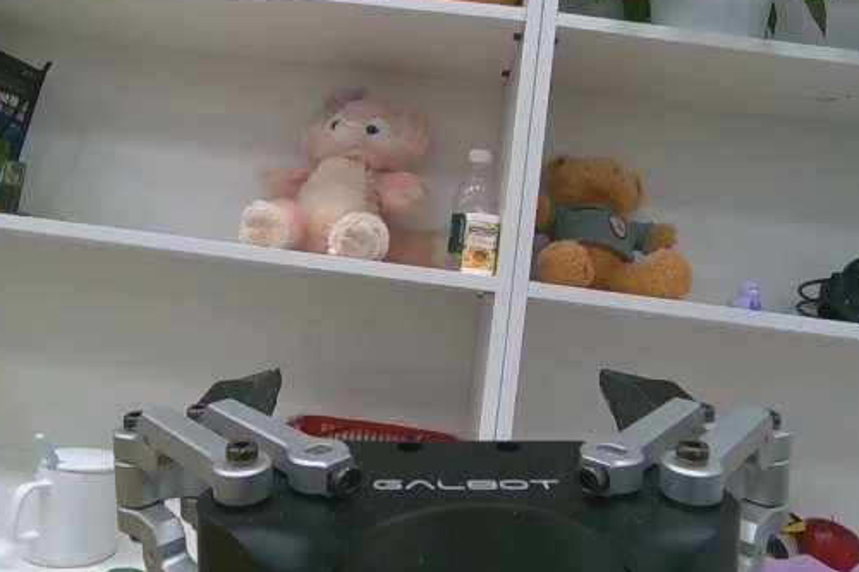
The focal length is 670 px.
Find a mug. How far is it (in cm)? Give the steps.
Location: (73, 505)
Endpoints: (65, 447), (65, 567)
Span in the image = 567 − 447 = 120 px
Real span ≈ 11.6 cm
Distance from the camera = focal length × real span / span in the image = 670 × 11.6 / 120 = 64.8 cm
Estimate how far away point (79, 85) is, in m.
1.106
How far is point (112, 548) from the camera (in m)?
0.687
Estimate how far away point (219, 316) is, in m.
1.056
